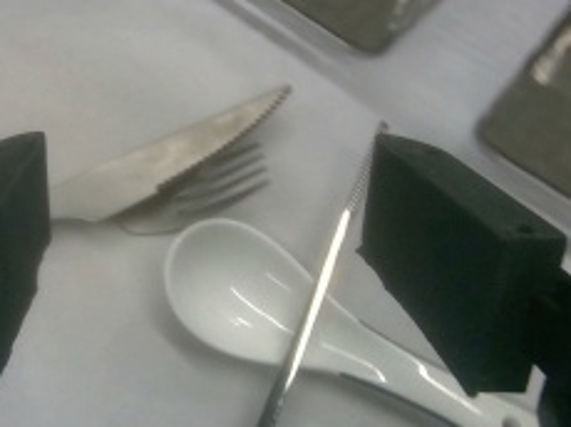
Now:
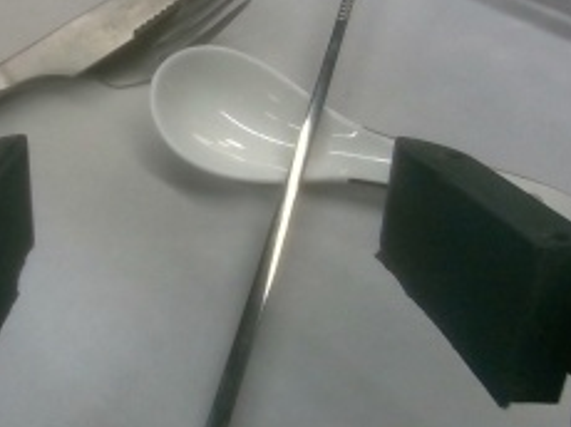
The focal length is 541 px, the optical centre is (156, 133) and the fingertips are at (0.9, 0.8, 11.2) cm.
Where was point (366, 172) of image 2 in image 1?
[355, 371]
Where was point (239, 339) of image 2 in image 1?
out of view
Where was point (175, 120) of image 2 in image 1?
[185, 288]
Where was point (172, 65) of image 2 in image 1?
[191, 236]
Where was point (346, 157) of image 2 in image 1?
[339, 355]
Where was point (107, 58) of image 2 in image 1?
[129, 208]
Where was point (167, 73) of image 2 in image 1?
[185, 243]
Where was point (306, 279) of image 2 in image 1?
out of view
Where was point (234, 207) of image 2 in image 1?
[232, 381]
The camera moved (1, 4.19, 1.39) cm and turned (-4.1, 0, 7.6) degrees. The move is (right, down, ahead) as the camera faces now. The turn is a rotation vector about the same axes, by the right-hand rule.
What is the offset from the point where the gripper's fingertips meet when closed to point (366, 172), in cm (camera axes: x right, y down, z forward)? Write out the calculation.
Match in image 1: (355, 371)
Lens distortion: small
Without the rotation = (355, 371) rotated by (4.1, 0, -7.6) degrees = (376, 299)
Parallax in y = 299 - 172 = 127 px
Pixels from centre = 299 - 133 = 166 px
Depth = (focal length * move down - pixels from centre * move ahead) / parallax = (541 * 4.19 - 166 * 1.39) / 127 = (2266.79 - 230.74) / 127 = 2036.05 / 127 = 16.0 cm
Right of the camera = (x - centre x) * depth / focal length = (366 - 156) * 16.0 / 541 = 6.2 cm
Down from the camera = (y - centre y) * depth / focal length = (172 - 133) * 16.0 / 541 = 1.2 cm
Offset = (right, down, depth) - fingertips = (6.2, 1.2, 16.0) - (0.9, 0.8, 11.2) = (5.3, 0.4, 4.8) cm
Would the fingertips close on that exact spot? no
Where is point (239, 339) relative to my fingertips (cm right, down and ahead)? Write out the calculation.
Match in image 1: out of view, so can't triangulate
Depth by eye: about 15.3 cm
Right of the camera = (x - centre x) * depth / focal length = (239 - 156) * 15.3 / 541 = 2.3 cm
Down from the camera = (y - centre y) * depth / focal length = (339 - 133) * 15.3 / 541 = 5.8 cm
Offset = (right, down, depth) - fingertips = (2.3, 5.8, 15.3) - (0.9, 0.8, 11.2) = (1.4, 5.0, 4.1) cm
Would the fingertips close on that exact spot? no
